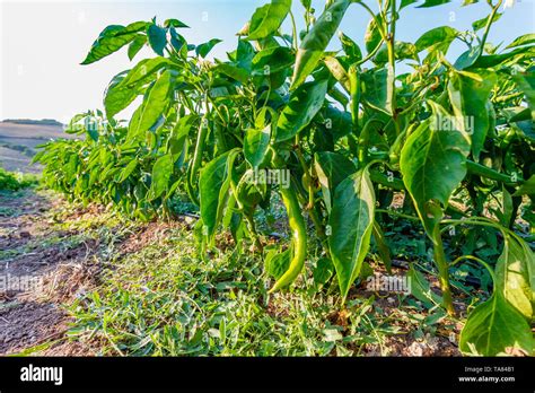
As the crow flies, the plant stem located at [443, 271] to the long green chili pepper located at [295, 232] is 18.5 centimetres.
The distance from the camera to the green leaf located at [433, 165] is 37.6 centimetres.
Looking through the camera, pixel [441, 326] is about 51.7 centimetres away.
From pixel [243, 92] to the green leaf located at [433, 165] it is 28.2 centimetres.
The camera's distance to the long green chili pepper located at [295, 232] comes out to 49.1 centimetres.
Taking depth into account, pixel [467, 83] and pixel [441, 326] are 31.3 centimetres apart.
